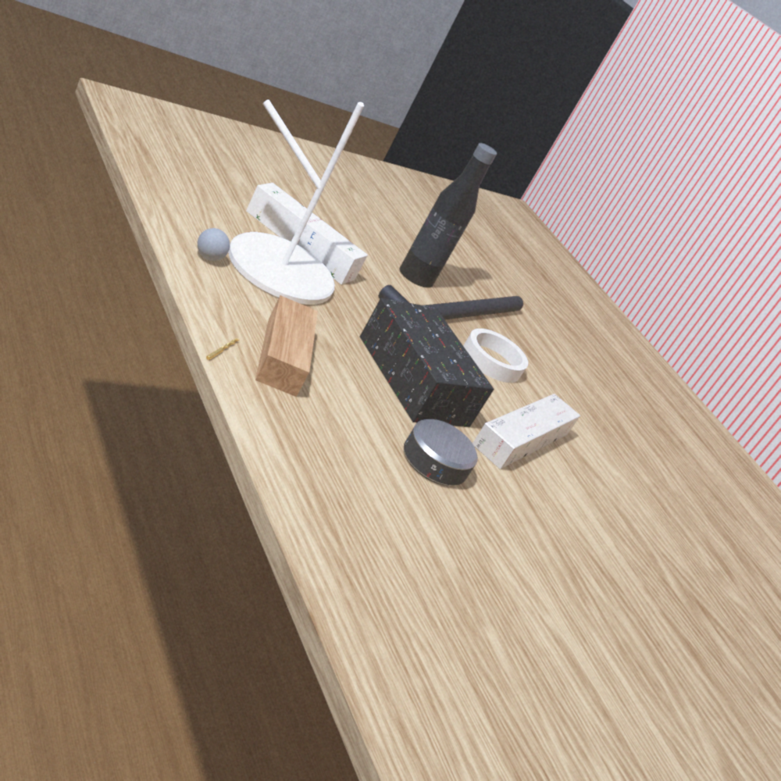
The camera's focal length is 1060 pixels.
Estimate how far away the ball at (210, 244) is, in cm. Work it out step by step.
Actual span: about 4.2 cm
Endpoints: (197, 244), (230, 244)
Apparent span = 230 - 197 = 33 px
Distance = focal length * actual span / apparent span = 1060 * 4.2 / 33 = 134.9 cm
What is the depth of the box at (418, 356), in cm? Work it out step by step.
Actual span: about 20.1 cm
Endpoints: (379, 301), (468, 426)
Apparent span = sqrt((468 - 379)^2 + (426 - 301)^2) = 153 px
Distance = focal length * actual span / apparent span = 1060 * 20.1 / 153 = 139.3 cm
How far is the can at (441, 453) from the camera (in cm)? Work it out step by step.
Actual span: about 8.2 cm
Endpoints: (410, 433), (469, 472)
Apparent span = sqrt((469 - 410)^2 + (472 - 433)^2) = 71 px
Distance = focal length * actual span / apparent span = 1060 * 8.2 / 71 = 122.4 cm
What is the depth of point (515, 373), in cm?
150.7
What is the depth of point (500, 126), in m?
3.254
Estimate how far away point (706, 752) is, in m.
1.066
